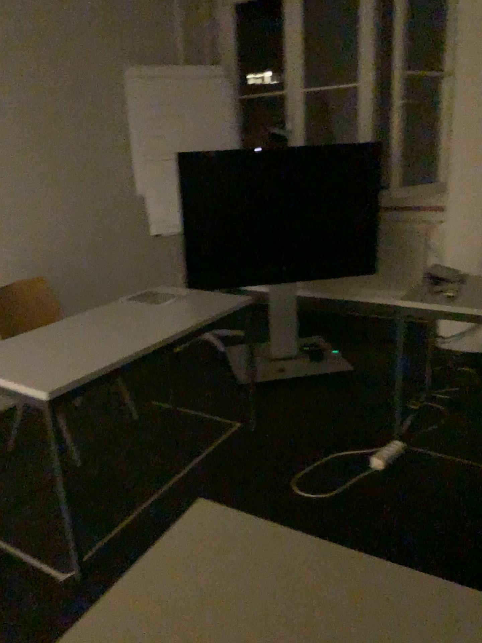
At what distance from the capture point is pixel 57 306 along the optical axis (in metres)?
3.33

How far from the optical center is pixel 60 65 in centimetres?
328

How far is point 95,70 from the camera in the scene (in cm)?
352

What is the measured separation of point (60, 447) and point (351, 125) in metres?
3.04

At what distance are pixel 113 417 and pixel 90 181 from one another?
1.59m

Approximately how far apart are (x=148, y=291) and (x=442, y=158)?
2.41 meters

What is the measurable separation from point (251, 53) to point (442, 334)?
2.78 metres

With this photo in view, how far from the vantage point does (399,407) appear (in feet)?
9.78

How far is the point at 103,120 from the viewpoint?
11.8ft

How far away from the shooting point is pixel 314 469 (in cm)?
244

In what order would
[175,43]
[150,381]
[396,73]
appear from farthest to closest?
1. [175,43]
2. [396,73]
3. [150,381]

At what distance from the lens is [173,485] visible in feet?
7.90

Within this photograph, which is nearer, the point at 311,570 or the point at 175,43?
the point at 311,570

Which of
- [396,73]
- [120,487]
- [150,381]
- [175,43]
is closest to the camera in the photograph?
[120,487]

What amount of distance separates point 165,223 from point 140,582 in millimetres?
2950

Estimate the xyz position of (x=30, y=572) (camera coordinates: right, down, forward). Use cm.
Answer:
(-76, 93, 194)

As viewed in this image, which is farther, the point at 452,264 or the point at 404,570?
the point at 452,264

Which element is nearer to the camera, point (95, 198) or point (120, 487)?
point (120, 487)

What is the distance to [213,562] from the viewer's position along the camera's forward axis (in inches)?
37.3

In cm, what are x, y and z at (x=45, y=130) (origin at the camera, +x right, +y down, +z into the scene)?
(-117, -110, 322)

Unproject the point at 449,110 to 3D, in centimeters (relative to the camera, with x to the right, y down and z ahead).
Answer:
(145, -141, 372)

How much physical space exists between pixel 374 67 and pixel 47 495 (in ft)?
11.1

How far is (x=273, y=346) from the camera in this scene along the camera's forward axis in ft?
12.7
